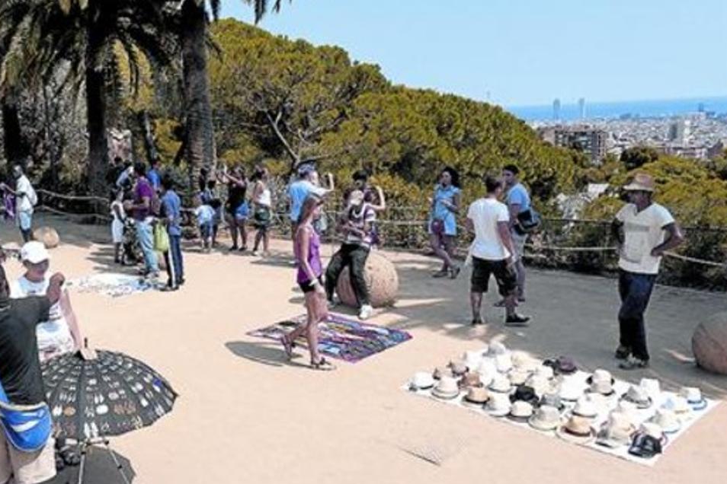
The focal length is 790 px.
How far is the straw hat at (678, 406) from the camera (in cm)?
630.1
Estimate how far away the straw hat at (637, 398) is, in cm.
640.2
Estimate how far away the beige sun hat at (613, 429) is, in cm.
581.6
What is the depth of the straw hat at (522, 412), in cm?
629.7
